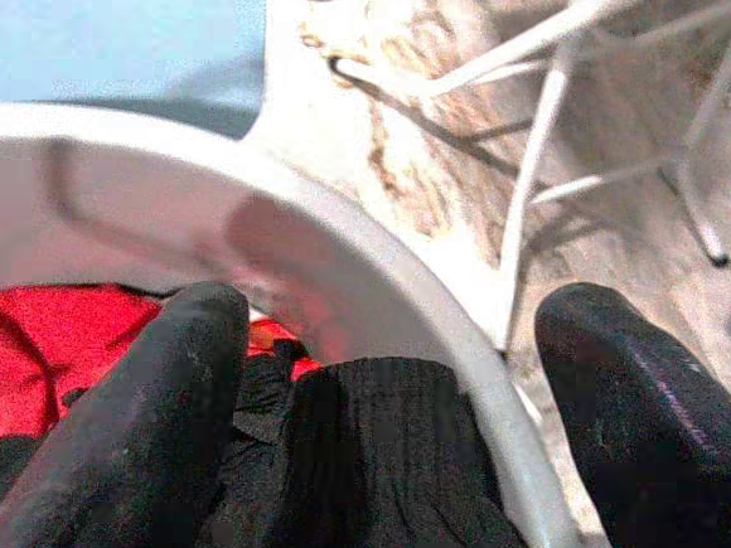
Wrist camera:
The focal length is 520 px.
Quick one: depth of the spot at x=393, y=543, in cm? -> 10.1
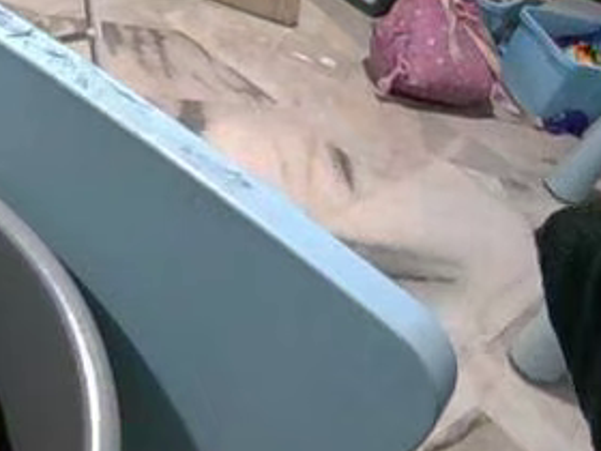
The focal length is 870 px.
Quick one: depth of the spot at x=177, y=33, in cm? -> 163.4
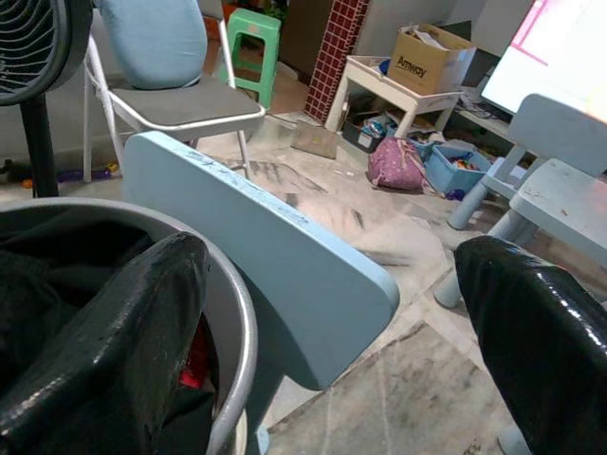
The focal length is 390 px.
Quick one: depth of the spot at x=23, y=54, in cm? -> 50.9
